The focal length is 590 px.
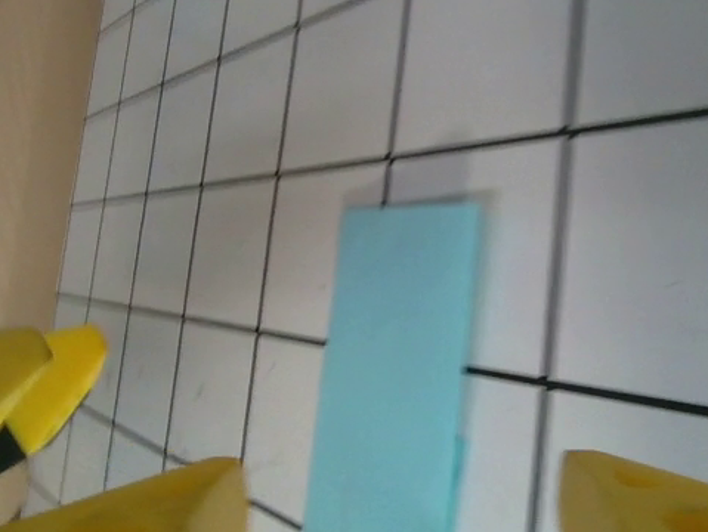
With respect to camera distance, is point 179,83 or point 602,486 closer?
point 602,486

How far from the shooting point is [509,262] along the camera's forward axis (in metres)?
0.241

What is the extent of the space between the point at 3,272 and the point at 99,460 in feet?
1.032

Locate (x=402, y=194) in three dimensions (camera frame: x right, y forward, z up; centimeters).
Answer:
(2.5, 29.2, 3.6)

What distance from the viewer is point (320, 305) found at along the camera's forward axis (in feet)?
1.079

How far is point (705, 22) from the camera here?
195 mm

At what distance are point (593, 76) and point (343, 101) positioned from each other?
6.01 inches

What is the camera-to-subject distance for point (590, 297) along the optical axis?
0.699 feet

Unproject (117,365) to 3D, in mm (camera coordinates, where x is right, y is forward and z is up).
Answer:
(-207, 521, -88)

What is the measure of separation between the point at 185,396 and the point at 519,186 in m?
0.294

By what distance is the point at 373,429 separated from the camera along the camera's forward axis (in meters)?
0.285

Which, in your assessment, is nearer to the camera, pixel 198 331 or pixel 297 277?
pixel 297 277

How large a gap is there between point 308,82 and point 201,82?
147 millimetres

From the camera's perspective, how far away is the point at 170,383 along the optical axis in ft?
1.461

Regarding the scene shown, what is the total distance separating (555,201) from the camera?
0.753ft

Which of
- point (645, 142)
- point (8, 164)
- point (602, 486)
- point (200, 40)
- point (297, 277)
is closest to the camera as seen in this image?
point (602, 486)

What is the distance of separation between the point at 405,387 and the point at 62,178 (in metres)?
0.629

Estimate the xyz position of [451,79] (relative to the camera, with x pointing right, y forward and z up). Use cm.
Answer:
(4.7, 27.8, 9.0)

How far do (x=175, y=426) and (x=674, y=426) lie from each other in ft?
1.135

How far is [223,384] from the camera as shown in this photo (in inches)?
15.36

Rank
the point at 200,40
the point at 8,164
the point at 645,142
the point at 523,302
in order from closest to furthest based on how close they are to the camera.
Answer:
the point at 645,142 < the point at 523,302 < the point at 200,40 < the point at 8,164

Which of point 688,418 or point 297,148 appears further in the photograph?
point 297,148

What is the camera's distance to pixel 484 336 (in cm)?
24.6
